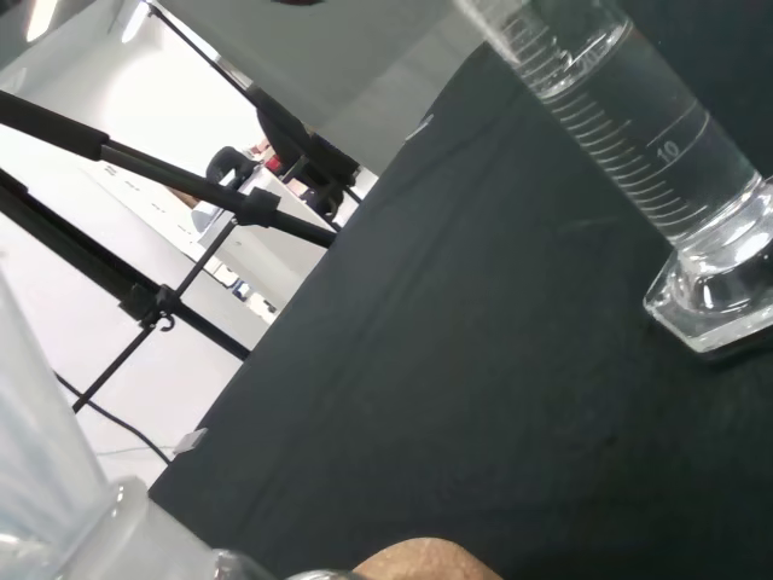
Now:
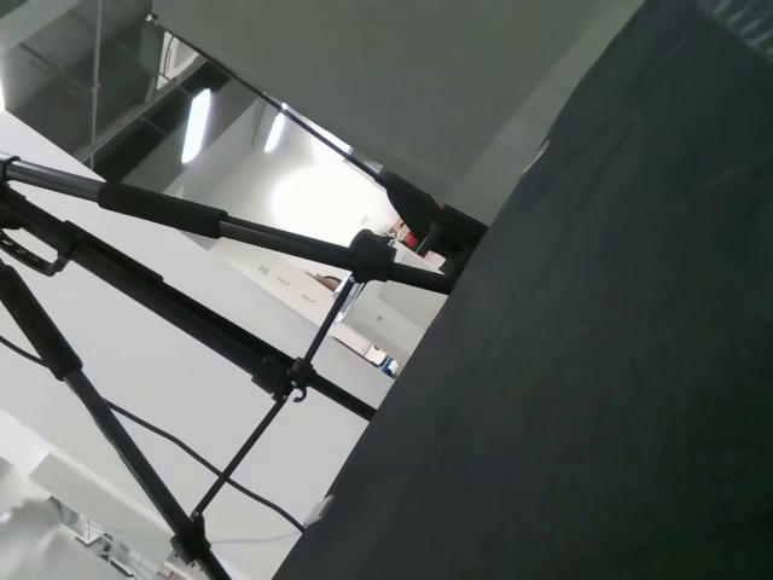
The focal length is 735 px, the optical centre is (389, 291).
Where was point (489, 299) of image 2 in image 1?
[373, 268]
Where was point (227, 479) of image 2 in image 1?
[88, 401]
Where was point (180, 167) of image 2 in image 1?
[25, 44]
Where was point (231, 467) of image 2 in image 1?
[92, 389]
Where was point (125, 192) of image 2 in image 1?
[2, 101]
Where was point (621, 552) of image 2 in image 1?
[485, 515]
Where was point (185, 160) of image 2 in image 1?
[31, 37]
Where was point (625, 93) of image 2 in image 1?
[509, 97]
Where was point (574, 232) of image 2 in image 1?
[457, 228]
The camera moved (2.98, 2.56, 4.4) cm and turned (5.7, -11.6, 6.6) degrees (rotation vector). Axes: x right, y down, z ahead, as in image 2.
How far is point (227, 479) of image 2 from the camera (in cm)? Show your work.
Match in image 1: (88, 401)
Lens distortion: small
Corrected for the turn = (88, 401) rotated by (-5.7, 11.6, -6.6) degrees = (264, 493)
Disparity in x = 264 - 227 = 37 px
Pixels from centre = 264 - 389 = -125 px
Depth = (focal length × move right - pixels from centre × move ahead) / disparity = (735 × 2.98 - (-125) × 4.4) / 37 = (2190.3 - (-550)) / 37 = 2740.3 / 37 = 74.1 cm
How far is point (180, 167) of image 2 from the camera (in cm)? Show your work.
Match in image 1: (25, 44)
Lens distortion: small
Corrected for the turn = (25, 44) rotated by (-5.7, 11.6, -6.6) degrees = (183, 169)
Disparity in x = 183 - 180 = 3 px, too small to triangulate
Depth by eye ≈ 694.9 cm
